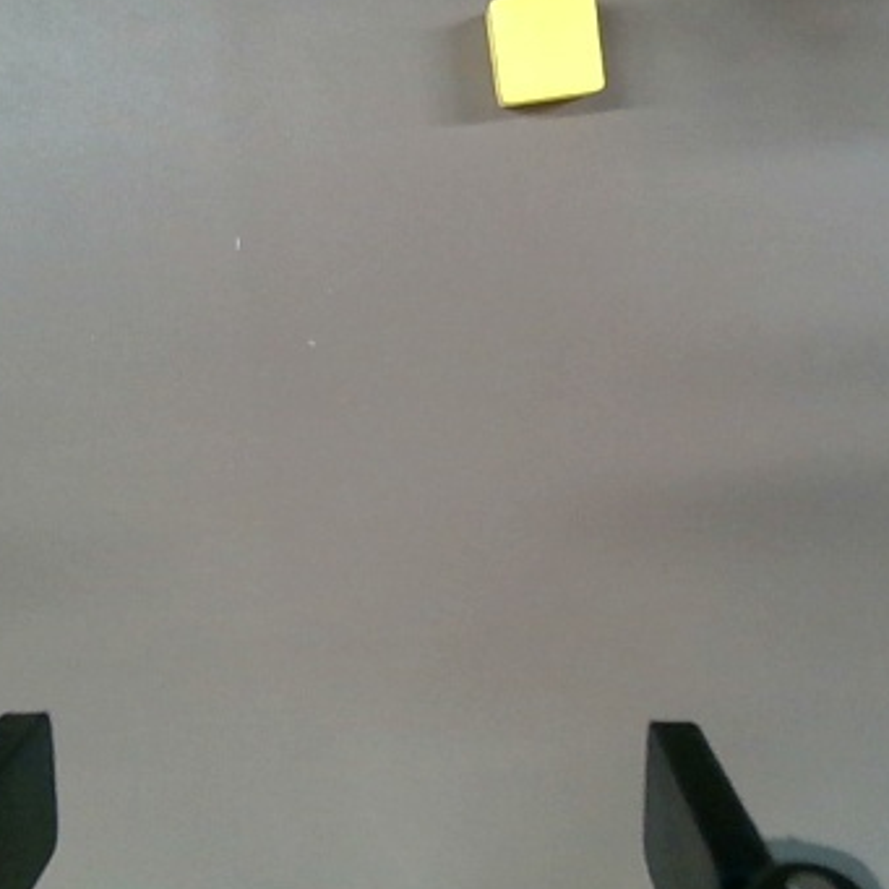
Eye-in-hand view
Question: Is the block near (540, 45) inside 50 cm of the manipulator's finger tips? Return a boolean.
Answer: True

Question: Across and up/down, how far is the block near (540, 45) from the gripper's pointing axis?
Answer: 6.8 cm to the right; 18.0 cm up

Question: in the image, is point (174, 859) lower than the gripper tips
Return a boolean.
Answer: True

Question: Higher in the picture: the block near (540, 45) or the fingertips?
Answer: The block near (540, 45)

